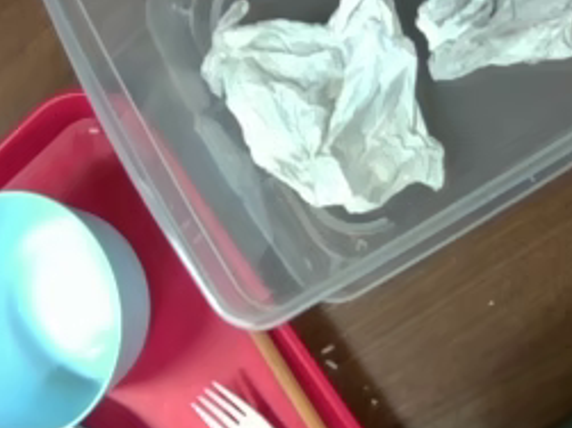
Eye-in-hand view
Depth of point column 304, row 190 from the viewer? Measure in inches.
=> 13.5 in
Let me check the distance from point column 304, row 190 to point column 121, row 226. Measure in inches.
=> 4.3 in
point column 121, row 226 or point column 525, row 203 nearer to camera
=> point column 525, row 203
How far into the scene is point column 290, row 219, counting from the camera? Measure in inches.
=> 14.0 in
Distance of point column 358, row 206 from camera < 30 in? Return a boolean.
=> true
